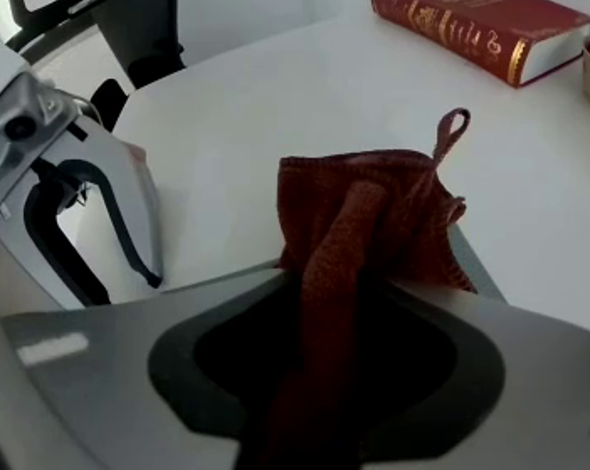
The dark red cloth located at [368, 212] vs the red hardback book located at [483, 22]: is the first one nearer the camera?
Yes
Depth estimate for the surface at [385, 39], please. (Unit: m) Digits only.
0.245
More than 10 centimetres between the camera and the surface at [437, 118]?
Yes
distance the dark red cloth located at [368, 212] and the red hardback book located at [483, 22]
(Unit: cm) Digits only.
23.6
